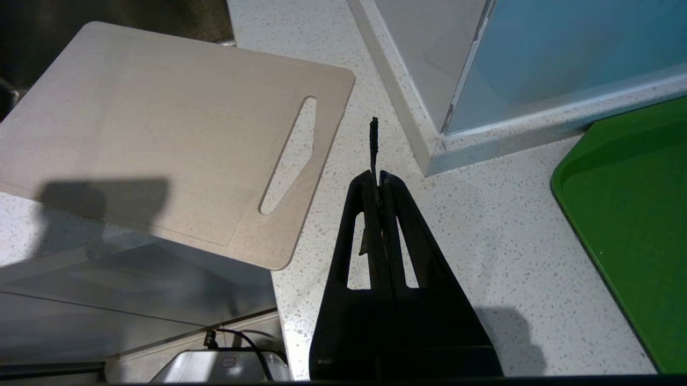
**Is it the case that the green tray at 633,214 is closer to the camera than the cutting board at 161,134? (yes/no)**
yes

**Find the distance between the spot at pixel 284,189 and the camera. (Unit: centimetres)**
34.2

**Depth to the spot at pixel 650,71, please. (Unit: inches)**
12.2

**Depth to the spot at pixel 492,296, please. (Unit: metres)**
0.296

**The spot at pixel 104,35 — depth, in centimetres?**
45.0

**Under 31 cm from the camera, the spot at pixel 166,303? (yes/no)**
no

